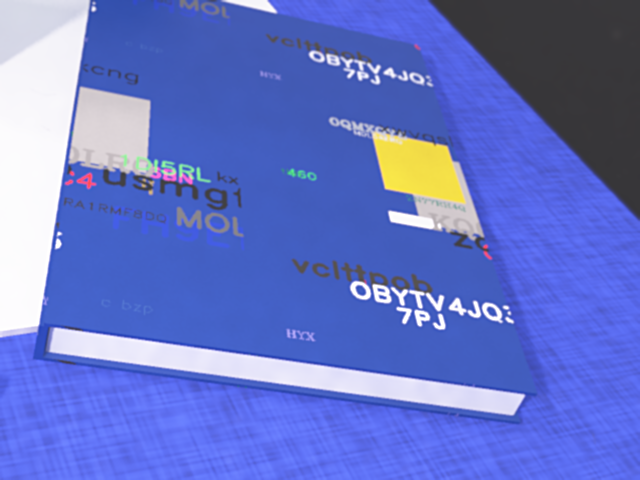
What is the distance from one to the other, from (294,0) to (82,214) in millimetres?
193

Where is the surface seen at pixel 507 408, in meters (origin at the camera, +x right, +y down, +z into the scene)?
(0.047, 0.042, 0.265)

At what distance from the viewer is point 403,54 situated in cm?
38.4

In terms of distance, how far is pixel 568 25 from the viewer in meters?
2.388

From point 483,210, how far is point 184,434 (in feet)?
0.482

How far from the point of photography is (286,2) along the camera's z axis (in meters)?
0.421

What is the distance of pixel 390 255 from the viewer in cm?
28.6

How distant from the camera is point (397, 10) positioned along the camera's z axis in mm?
447

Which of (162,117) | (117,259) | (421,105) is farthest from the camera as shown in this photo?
(421,105)

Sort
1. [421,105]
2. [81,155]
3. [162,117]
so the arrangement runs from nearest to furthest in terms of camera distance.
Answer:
[81,155] < [162,117] < [421,105]

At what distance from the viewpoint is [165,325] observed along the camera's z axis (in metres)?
0.240

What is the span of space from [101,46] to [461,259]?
129 mm

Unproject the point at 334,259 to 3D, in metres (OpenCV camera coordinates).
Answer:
(0.004, 0.005, 0.277)

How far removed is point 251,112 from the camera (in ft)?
1.056

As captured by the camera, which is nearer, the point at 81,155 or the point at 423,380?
the point at 423,380

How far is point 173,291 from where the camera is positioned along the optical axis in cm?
24.9

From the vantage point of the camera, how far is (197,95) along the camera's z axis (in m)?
0.320

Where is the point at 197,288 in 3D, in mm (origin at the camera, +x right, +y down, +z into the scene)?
(-29, 12, 253)

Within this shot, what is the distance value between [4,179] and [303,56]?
0.120 metres

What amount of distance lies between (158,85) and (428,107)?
3.70 inches

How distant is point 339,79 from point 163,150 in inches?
3.33

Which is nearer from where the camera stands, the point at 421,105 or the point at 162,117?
the point at 162,117
